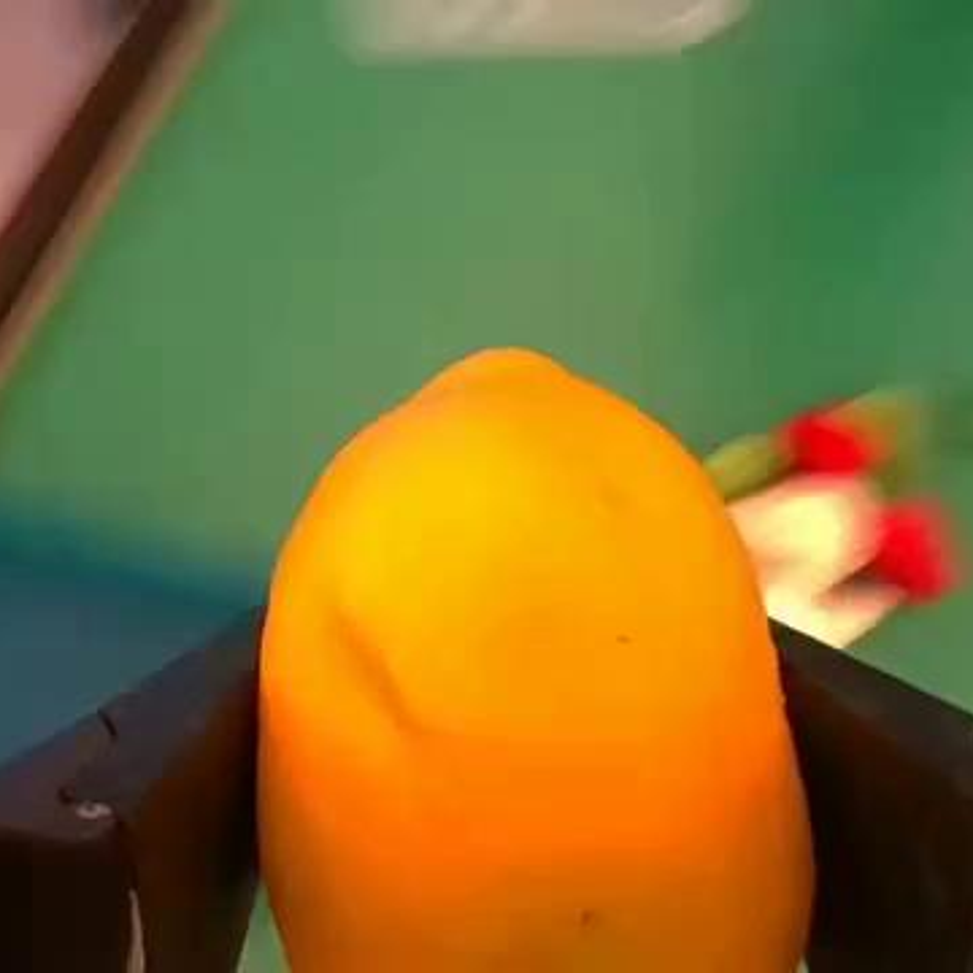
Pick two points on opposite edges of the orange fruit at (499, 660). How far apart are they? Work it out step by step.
Physical size ≈ 4.8 cm
Edges: (263, 660), (774, 660)
Size in the image = 774 - 263 = 511 px
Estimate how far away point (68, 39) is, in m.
1.421
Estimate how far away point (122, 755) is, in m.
0.067
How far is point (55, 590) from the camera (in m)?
0.339
